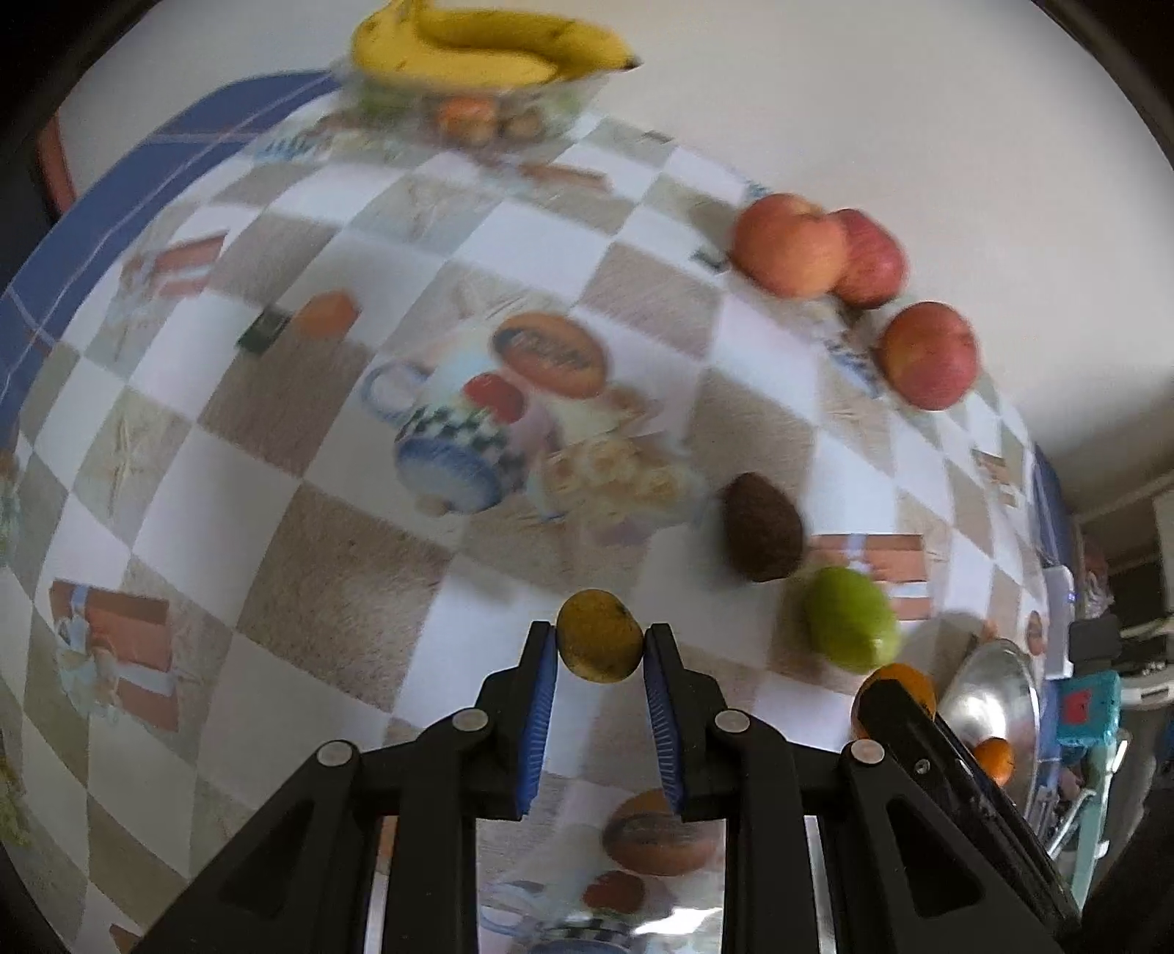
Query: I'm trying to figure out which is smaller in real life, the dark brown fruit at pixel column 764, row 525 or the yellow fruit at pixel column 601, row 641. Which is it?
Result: The yellow fruit.
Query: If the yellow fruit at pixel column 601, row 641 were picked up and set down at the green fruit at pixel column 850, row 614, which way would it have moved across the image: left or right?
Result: Right.
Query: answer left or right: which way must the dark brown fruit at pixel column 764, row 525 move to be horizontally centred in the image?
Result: Left.
